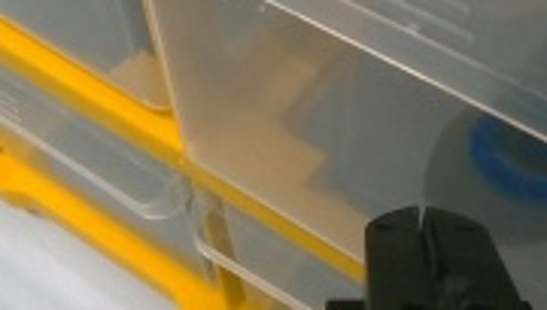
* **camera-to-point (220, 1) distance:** 12.1cm
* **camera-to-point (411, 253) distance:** 9.7cm
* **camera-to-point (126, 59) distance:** 15.3cm
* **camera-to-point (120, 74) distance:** 16.0cm
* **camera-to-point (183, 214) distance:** 19.4cm
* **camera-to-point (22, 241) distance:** 28.6cm
